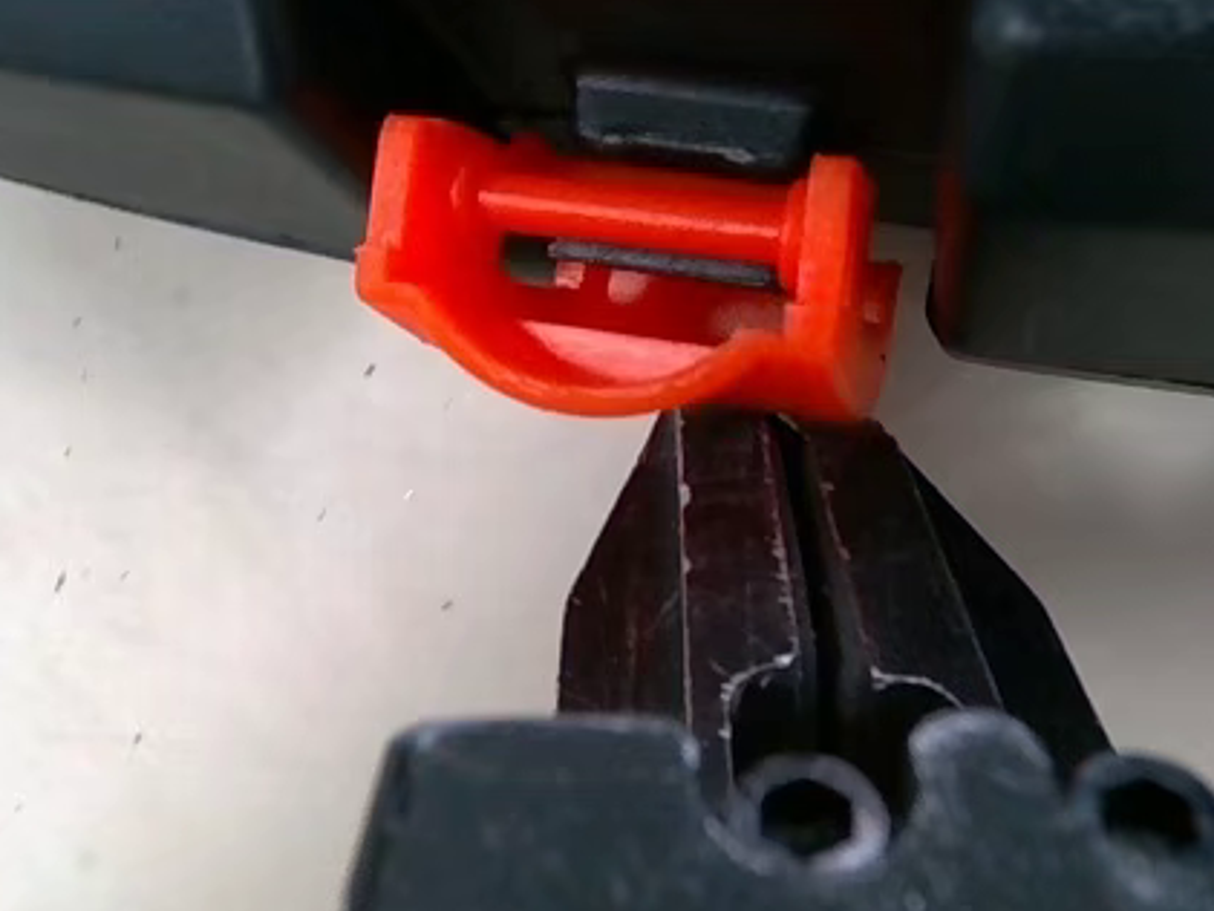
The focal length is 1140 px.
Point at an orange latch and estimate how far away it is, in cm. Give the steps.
Location: (690, 289)
Endpoints: (615, 414), (637, 167)
Apparent size = sqrt((637 - 615)^2 + (414 - 167)^2) = 248 px
Real size ≈ 1.6 cm
Distance from the camera = focal length * real size / apparent size = 1140 * 1.6 / 248 = 7.4 cm
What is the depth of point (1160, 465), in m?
0.100
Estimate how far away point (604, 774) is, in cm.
5.3
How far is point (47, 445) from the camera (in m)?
0.119
